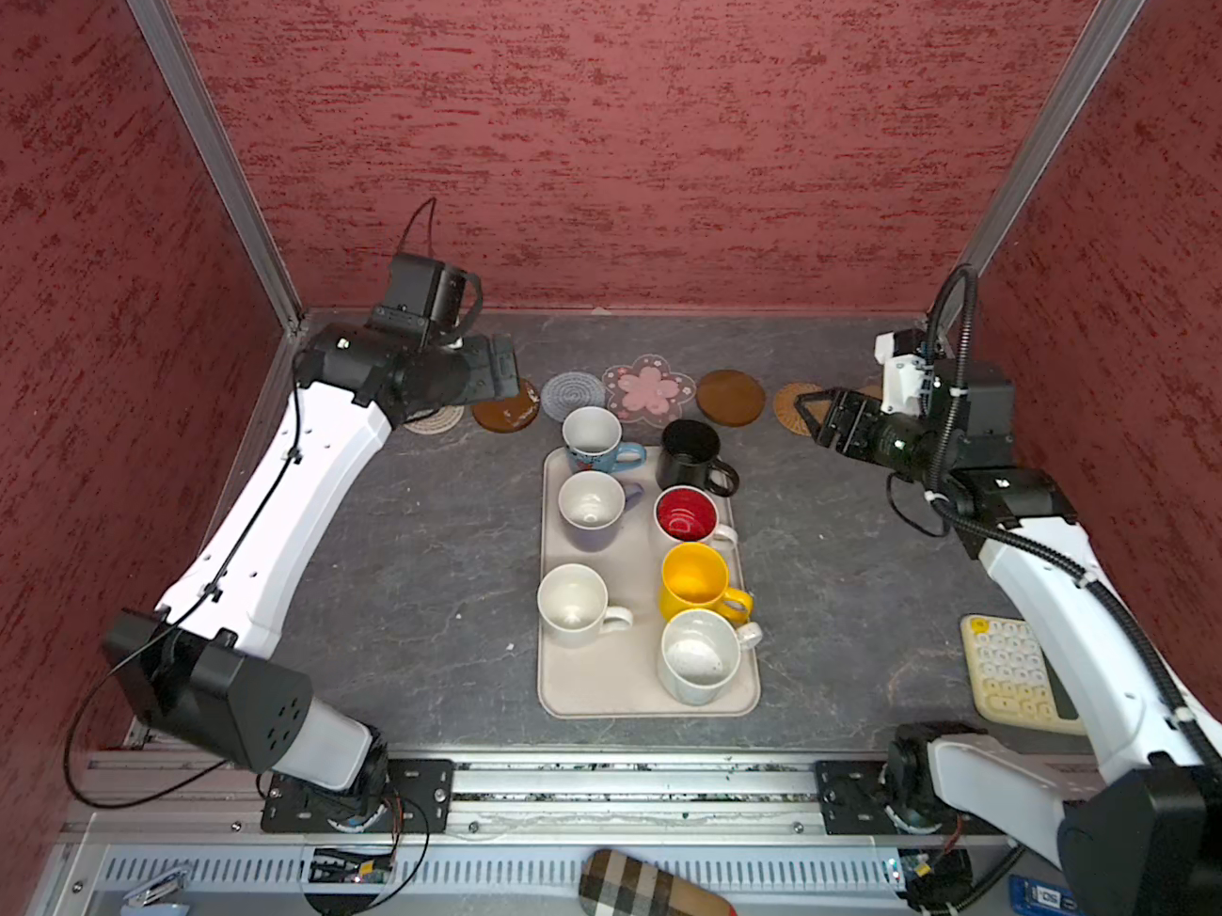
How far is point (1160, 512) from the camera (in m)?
0.80
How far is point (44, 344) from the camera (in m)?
0.71
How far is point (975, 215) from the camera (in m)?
1.11
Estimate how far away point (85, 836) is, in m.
0.74
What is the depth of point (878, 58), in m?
0.90
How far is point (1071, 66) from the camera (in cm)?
89.9
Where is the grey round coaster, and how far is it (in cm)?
(563, 392), 111.6 cm
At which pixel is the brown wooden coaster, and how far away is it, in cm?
(731, 398), 111.5 cm
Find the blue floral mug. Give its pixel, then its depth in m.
(592, 434), 0.996 m
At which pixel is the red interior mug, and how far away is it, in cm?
(685, 513), 94.9 cm
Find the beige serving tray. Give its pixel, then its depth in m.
(645, 620), 0.882 m
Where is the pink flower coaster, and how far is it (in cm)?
(647, 391), 112.7 cm
